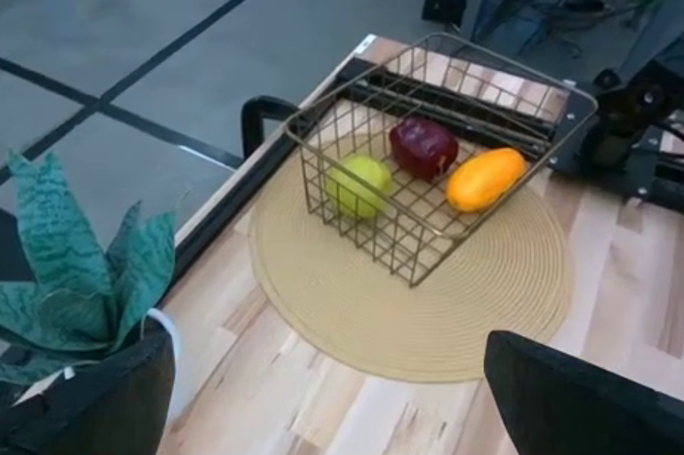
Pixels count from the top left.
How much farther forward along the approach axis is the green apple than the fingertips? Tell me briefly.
Roughly 0.438m.

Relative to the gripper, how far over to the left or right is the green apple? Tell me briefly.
From here, 0.071m right.

